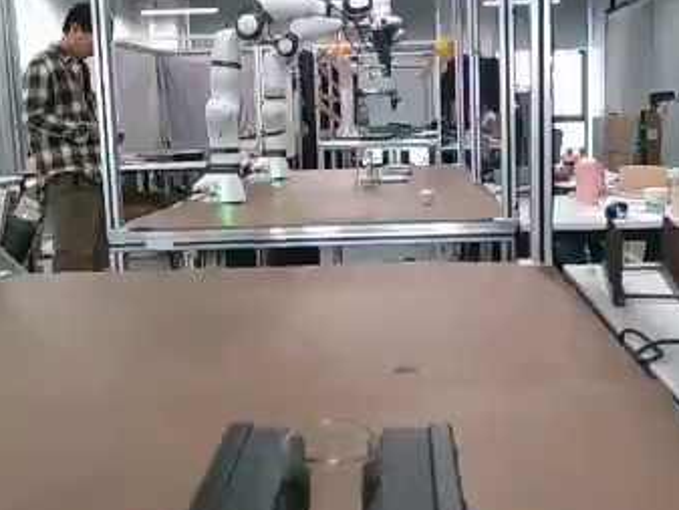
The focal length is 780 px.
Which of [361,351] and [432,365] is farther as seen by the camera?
[361,351]

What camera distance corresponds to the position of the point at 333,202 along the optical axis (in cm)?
286.1

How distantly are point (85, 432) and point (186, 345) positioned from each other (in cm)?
30.0

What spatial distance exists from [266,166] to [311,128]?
2.724m

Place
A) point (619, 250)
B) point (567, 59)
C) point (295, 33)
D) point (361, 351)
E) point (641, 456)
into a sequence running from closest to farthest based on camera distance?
point (641, 456) → point (361, 351) → point (619, 250) → point (295, 33) → point (567, 59)

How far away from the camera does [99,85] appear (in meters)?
2.380

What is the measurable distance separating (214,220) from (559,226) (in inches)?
42.32

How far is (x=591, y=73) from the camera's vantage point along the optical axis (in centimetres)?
606.3

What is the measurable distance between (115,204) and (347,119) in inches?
160.33

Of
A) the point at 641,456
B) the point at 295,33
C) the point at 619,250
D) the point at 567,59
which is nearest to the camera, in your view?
the point at 641,456

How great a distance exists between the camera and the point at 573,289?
1331 millimetres

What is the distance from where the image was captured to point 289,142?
3753 mm

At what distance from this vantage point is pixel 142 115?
537.6 cm

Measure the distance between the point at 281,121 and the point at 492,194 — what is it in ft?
3.783

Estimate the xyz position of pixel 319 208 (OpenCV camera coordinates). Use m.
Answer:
(-0.067, -0.164, 2.738)

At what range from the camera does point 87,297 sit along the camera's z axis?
4.795 feet

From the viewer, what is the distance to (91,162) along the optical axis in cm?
361.0

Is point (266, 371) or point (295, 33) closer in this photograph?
point (266, 371)

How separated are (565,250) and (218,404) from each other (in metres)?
1.625

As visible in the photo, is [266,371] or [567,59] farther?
[567,59]

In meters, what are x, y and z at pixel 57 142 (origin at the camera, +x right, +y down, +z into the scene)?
(-1.269, -0.513, 3.581)

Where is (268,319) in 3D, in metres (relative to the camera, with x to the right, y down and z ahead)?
(-0.109, 0.100, 1.239)

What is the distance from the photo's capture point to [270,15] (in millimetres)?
2916
